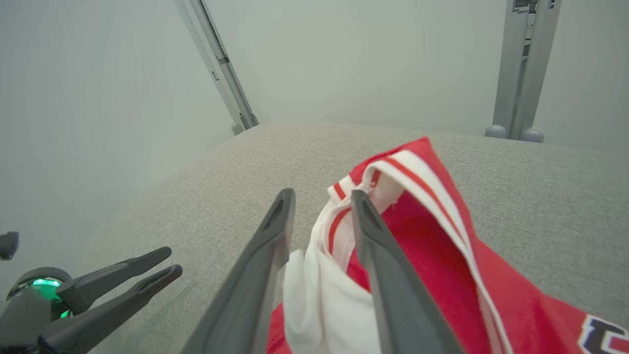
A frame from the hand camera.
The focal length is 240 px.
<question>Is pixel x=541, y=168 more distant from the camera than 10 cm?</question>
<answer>yes</answer>
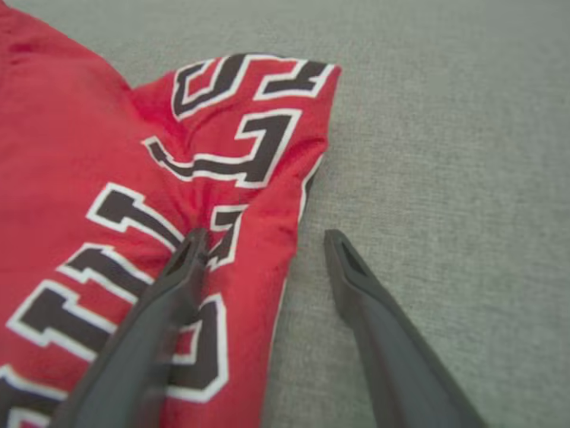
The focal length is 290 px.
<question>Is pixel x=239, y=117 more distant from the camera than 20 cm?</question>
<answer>no</answer>
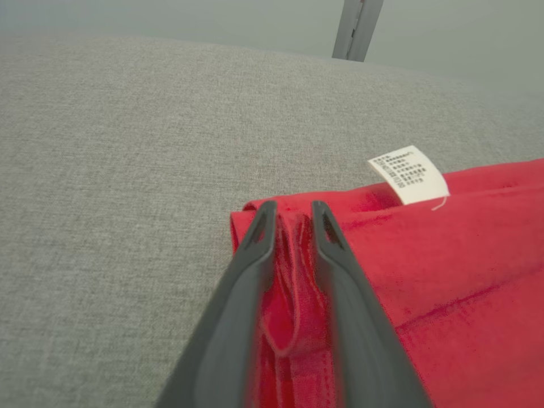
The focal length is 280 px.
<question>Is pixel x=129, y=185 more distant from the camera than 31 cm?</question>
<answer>no</answer>
